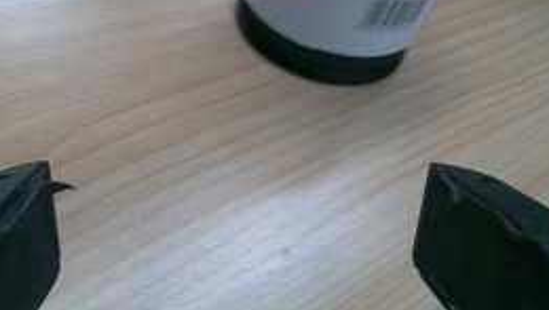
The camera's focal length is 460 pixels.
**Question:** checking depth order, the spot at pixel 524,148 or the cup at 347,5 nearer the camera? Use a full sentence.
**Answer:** Depth-wise, of the spot at pixel 524,148 and the cup at 347,5, the nearer is the cup at 347,5.

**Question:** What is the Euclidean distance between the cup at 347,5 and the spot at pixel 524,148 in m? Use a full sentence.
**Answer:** Between the cup at 347,5 and the spot at pixel 524,148, the distance is 0.099 meters.

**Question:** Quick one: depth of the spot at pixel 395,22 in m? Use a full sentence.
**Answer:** From where the picture was taken, the spot at pixel 395,22 is about 0.192 meters away.

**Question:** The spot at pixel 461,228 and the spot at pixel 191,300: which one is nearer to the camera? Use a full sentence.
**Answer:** From the camera's viewpoint, the closer of the spot at pixel 461,228 and the spot at pixel 191,300 is the spot at pixel 461,228.

